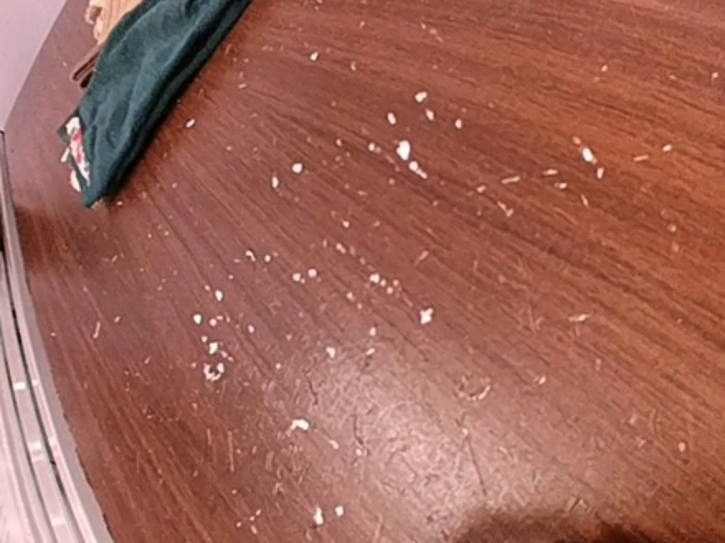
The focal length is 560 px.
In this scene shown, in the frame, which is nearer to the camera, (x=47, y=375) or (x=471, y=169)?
(x=471, y=169)

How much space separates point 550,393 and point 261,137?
0.13m

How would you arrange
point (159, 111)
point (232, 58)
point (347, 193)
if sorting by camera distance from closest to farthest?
point (347, 193) → point (232, 58) → point (159, 111)

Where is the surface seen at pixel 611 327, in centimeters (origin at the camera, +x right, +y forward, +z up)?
(4.6, 9.7, -1.1)

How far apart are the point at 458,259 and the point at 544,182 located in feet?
0.08

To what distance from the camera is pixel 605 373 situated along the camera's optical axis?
0.313ft

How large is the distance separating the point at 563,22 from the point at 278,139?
0.10m

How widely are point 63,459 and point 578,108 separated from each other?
0.864 ft

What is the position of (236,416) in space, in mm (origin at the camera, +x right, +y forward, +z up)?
(-37, 159, -42)

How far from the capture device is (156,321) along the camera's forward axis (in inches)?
7.96

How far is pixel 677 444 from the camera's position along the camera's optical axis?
3.28 inches

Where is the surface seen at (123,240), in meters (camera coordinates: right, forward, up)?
(-0.109, 0.239, 0.014)

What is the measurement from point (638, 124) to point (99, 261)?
0.24 meters

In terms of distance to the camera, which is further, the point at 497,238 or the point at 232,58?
the point at 232,58

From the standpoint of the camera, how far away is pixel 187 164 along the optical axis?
0.21m

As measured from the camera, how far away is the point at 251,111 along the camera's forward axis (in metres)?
0.19

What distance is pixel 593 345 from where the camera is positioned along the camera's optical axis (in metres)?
0.10

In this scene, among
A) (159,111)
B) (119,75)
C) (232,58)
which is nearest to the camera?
(232,58)

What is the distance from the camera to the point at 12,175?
46.1 cm

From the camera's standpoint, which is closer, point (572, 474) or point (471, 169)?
point (572, 474)

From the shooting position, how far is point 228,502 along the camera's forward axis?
0.15 metres

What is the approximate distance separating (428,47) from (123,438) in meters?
0.18

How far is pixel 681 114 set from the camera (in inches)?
3.78
